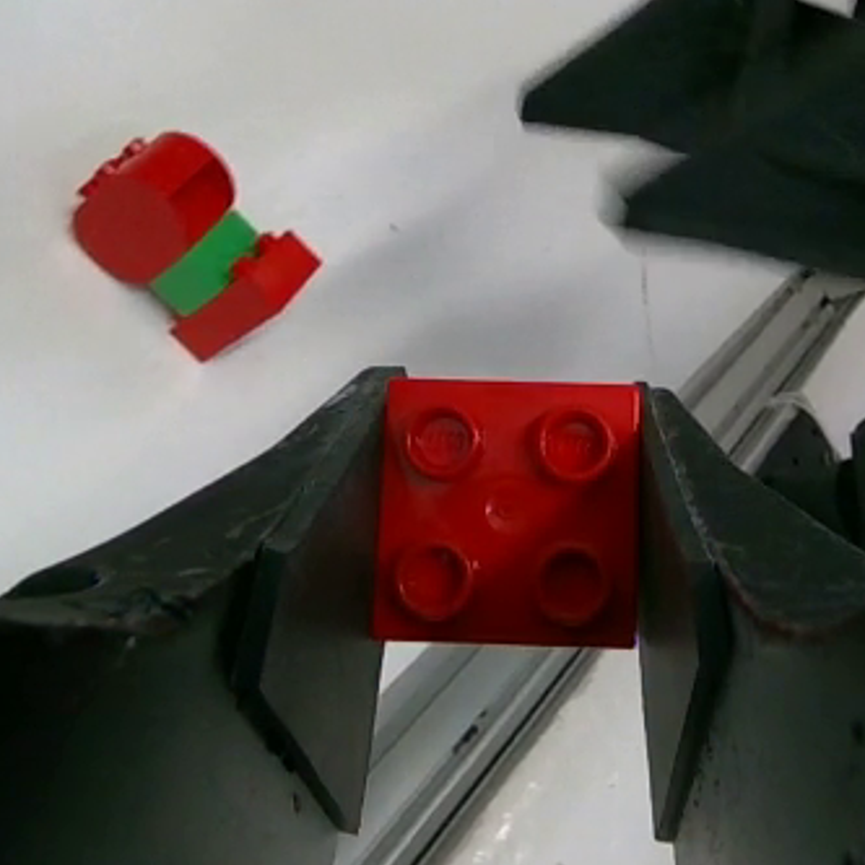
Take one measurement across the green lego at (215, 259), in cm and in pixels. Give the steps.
Real span ≈ 4.5 cm
Edge pixels: (167, 305), (250, 226)
Apparent span = √((250 − 167)² + (305 − 226)²) = 115 px
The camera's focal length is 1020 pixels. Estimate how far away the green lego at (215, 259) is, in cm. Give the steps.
Depth = focal length × real span ÷ apparent span = 1020 × 4.5 ÷ 115 = 39.9 cm
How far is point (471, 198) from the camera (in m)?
0.570
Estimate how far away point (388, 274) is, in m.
0.507
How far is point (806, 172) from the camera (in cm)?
22.1
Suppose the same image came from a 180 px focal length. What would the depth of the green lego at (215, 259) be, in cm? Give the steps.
Depth = focal length × real span ÷ apparent span = 180 × 4.5 ÷ 115 = 7.0 cm
